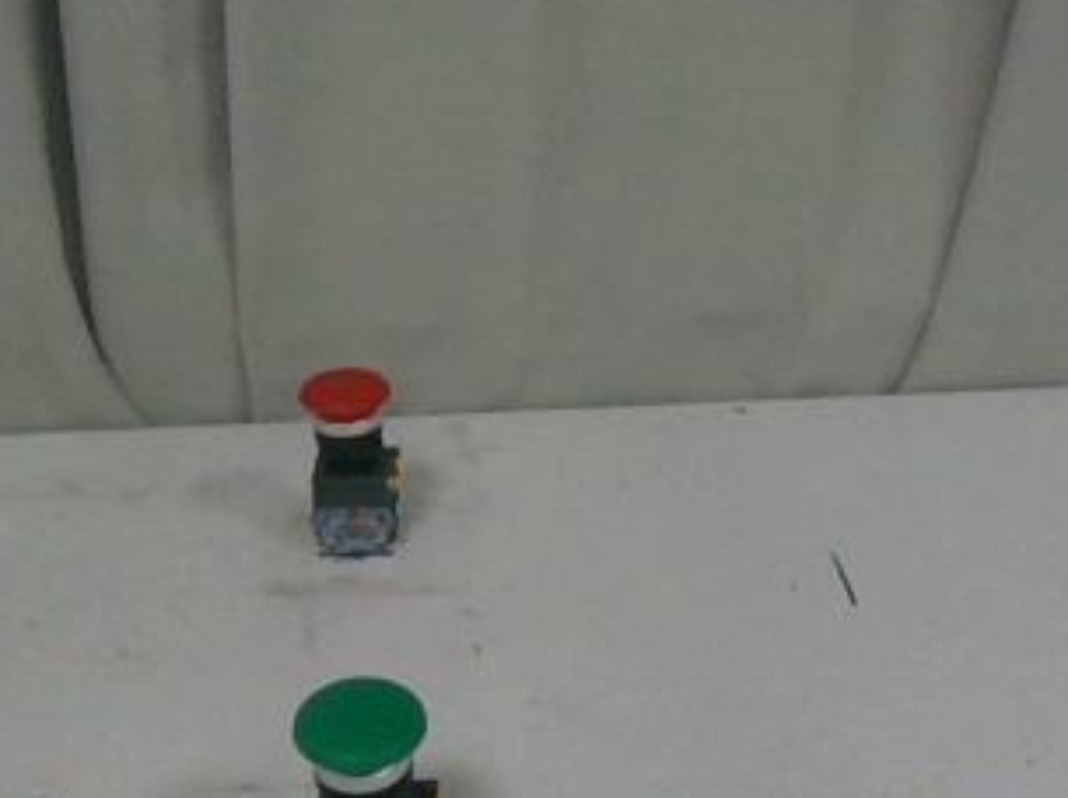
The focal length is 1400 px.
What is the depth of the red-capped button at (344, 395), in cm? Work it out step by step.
Actual span ≈ 3.8 cm
Opposite edges: (299, 395), (390, 395)
Apparent span = 390 - 299 = 91 px
Depth = focal length · actual span / apparent span = 1400 · 3.8 / 91 = 58.5 cm
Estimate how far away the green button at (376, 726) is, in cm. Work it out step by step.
Actual span ≈ 3.7 cm
Opposite edges: (295, 726), (425, 726)
Apparent span = 425 - 295 = 130 px
Depth = focal length · actual span / apparent span = 1400 · 3.7 / 130 = 39.8 cm
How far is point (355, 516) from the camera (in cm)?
59.4
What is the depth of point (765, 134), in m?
0.623
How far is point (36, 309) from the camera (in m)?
0.656
